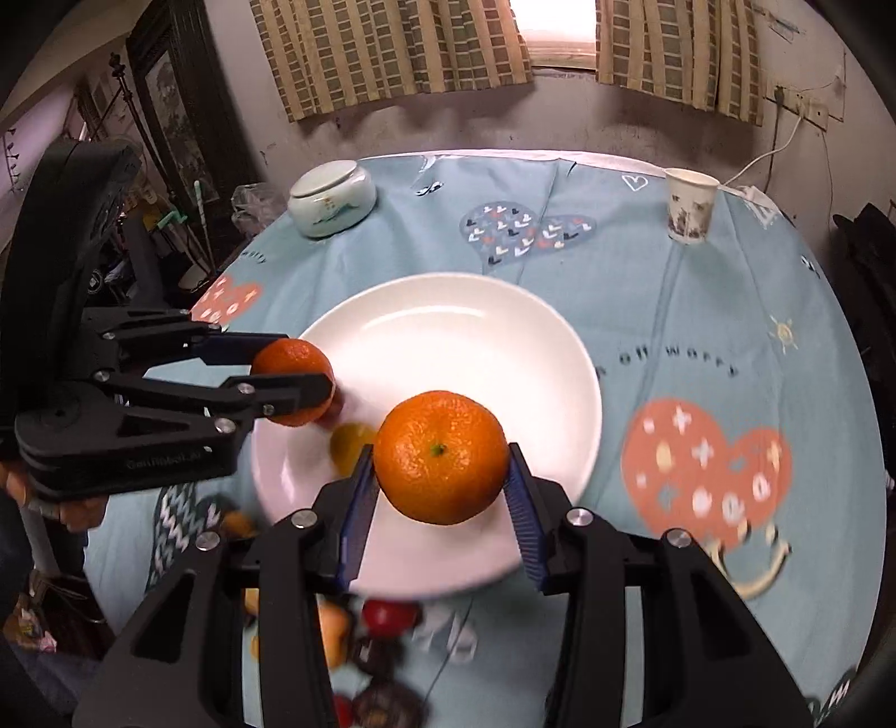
Prompt: If a fog effect that thickens with distance were added to this image, which of the cup or the orange fruit at x=440, y=448 would look more washed out?
Response: the cup

Prompt: If pixel size alone were used to judge real size, would that method underestimate or overestimate the orange fruit at x=440, y=448 relative to the cup?
Response: overestimate

Prompt: Suppose a gap were cut just big enough for the orange fruit at x=440, y=448 to drop through. Could the white bowl at x=331, y=198 be dropped through it?
Response: no

Prompt: Where should a robot be, left or right of the cup, to pull it away from the side edge of the picture it's nearest?
Response: left

Prompt: If you cut the photo vertically between the cup and the orange fruit at x=440, y=448, would the orange fruit at x=440, y=448 be on the left-hand piece?
Response: yes

